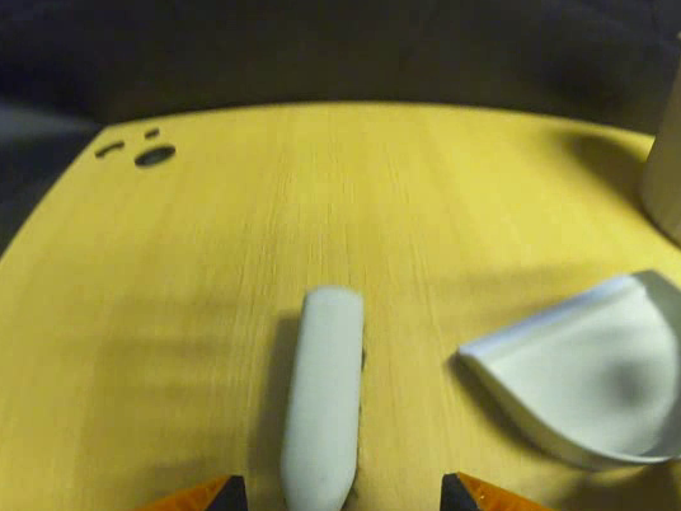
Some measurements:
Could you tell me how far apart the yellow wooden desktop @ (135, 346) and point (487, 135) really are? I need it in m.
0.481
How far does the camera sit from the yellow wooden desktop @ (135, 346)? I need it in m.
0.265
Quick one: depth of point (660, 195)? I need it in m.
0.340
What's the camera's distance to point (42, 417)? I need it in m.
0.214
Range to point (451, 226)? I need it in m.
0.355
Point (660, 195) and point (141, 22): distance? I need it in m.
0.629
